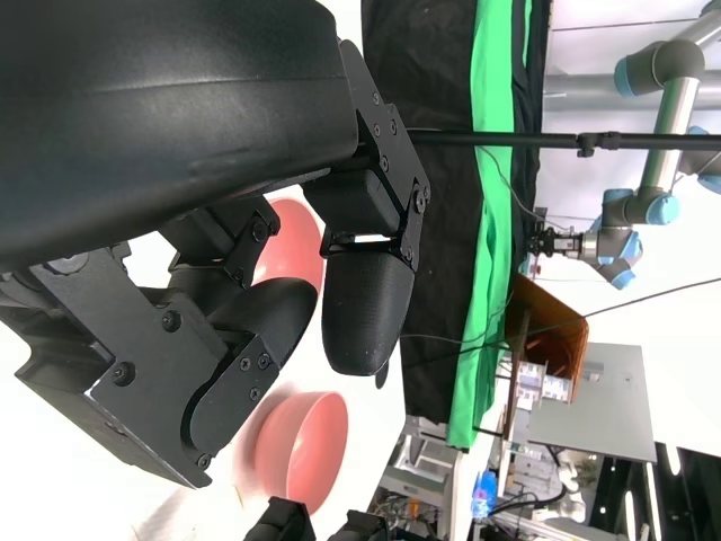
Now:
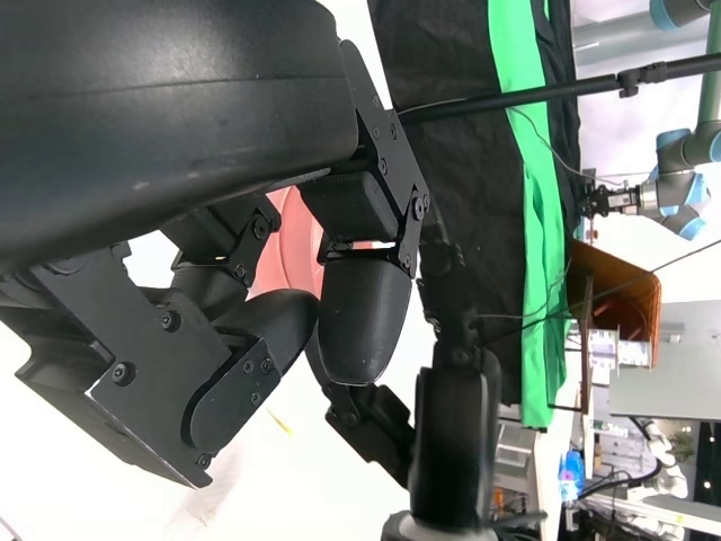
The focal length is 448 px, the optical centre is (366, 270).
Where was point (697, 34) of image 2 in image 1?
[651, 104]
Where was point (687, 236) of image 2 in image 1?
[618, 285]
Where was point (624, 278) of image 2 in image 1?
[558, 318]
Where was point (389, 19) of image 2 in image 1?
[378, 40]
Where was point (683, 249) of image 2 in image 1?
[613, 300]
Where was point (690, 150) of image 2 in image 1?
[630, 209]
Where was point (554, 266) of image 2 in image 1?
[497, 297]
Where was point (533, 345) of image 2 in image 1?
[467, 370]
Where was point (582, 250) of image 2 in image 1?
[524, 285]
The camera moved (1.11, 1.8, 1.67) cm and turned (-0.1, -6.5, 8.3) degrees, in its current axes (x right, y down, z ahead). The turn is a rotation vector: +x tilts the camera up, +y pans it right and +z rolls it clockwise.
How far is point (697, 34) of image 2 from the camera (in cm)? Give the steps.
Match in image 1: (651, 104)
Lens distortion: small
Without the rotation = (651, 104) rotated by (0.1, 6.5, -8.3) degrees = (698, 43)
Disparity in y = 43 - 34 = 9 px, too small to triangulate
Depth ≈ 125.2 cm
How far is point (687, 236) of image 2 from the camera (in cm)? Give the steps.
Match in image 1: (618, 285)
Lens distortion: small
Without the rotation = (618, 285) rotated by (0.1, 6.5, -8.3) degrees = (689, 242)
Disparity in y = 242 - 236 = 6 px, too small to triangulate
Depth ≈ 133.1 cm
